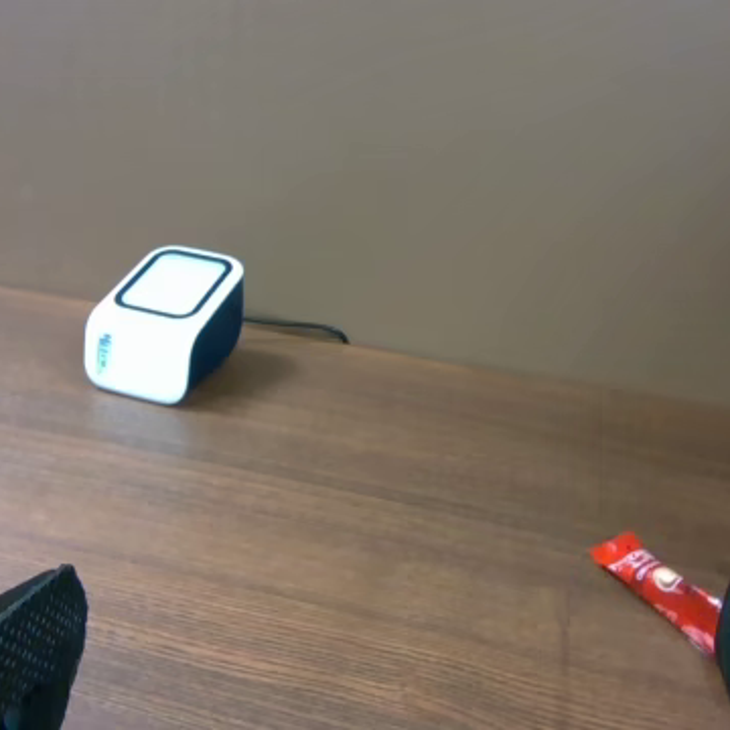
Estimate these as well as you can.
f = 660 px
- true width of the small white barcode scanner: 0.100 m
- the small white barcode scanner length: 0.144 m
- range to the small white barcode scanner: 0.478 m
